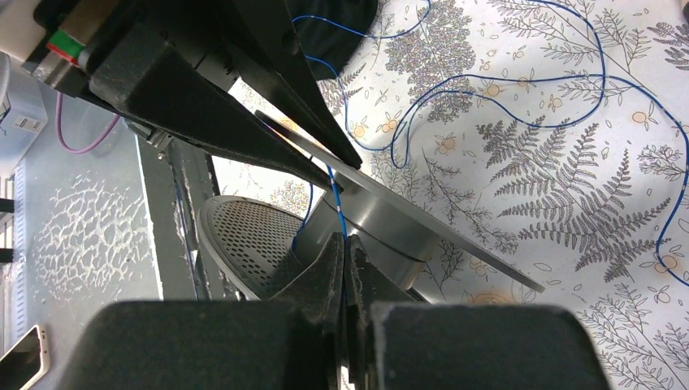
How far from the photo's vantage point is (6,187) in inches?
28.71

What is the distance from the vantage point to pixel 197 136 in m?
0.12

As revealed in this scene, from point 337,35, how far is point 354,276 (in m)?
0.34

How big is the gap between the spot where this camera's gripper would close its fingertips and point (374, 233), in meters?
0.04

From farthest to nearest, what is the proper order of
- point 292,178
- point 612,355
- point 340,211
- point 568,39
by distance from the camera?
point 292,178 > point 568,39 > point 612,355 > point 340,211

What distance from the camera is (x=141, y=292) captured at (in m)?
0.47

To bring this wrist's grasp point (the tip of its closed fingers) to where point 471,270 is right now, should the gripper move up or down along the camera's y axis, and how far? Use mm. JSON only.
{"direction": "down", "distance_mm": 42}

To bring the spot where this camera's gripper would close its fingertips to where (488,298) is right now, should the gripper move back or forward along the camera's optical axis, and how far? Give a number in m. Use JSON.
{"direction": "forward", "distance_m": 0.134}

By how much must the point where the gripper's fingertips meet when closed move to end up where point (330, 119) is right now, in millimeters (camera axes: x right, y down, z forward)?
(-7, -54, 11)

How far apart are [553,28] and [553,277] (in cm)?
21.0

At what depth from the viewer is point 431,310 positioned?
33 millimetres

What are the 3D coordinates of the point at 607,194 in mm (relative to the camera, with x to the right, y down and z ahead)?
(194, -3, 260)

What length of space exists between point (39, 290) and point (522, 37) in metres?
0.80

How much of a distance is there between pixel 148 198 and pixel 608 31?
0.56 meters

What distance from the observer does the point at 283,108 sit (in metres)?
0.17

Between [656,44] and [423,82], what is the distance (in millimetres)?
178

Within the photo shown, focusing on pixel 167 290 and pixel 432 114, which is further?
pixel 167 290

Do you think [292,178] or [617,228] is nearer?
[617,228]

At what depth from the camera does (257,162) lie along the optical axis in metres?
0.15

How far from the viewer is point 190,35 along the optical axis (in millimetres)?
122

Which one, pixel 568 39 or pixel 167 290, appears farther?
pixel 167 290

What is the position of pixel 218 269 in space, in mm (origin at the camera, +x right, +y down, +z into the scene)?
(-155, 84, 421)

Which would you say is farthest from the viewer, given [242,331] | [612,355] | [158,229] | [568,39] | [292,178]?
[158,229]

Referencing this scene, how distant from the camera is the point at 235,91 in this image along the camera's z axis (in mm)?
464

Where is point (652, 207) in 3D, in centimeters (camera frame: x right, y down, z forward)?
(21.6, 0.6, 24.6)

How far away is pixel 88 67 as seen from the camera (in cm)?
9.0

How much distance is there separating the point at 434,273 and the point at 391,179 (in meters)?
0.10
